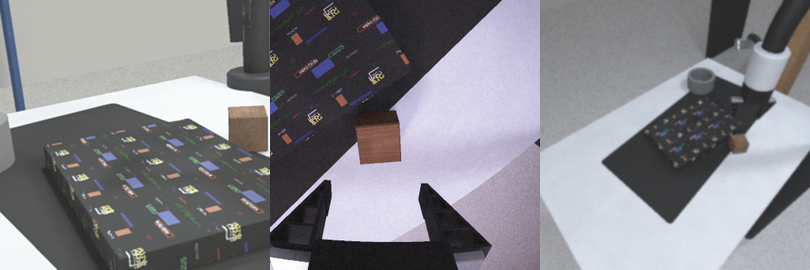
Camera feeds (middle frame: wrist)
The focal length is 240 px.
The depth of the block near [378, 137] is 0.215 metres.
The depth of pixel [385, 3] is 0.205 metres.
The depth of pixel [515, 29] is 0.229 metres.
